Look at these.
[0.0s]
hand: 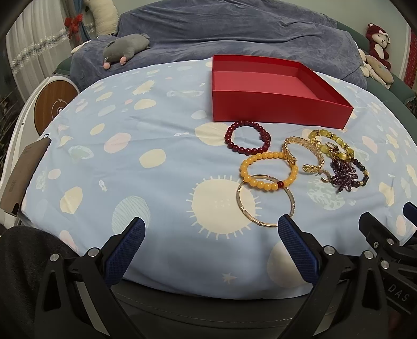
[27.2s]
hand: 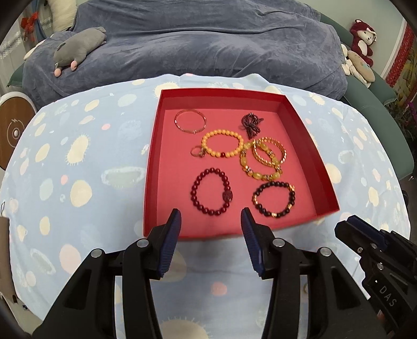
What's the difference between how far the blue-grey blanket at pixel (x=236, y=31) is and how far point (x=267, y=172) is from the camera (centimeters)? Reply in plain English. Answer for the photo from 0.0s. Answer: With point (x=267, y=172) set to zero depth, the blue-grey blanket at pixel (x=236, y=31) sits at 74.3 cm.
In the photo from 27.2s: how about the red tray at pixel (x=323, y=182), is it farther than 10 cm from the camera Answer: Yep
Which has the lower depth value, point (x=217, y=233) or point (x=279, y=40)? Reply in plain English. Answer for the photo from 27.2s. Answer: Comparing point (x=217, y=233) and point (x=279, y=40), the smaller distance from the camera belongs to point (x=217, y=233).
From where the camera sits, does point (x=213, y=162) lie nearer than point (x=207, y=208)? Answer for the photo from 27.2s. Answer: Nope
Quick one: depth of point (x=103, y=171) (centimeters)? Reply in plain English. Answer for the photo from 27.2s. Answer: The depth of point (x=103, y=171) is 22.0 cm.
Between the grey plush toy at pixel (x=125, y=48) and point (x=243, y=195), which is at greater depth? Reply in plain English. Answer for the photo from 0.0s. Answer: Seen from the camera, of the grey plush toy at pixel (x=125, y=48) and point (x=243, y=195) the further one is the grey plush toy at pixel (x=125, y=48).
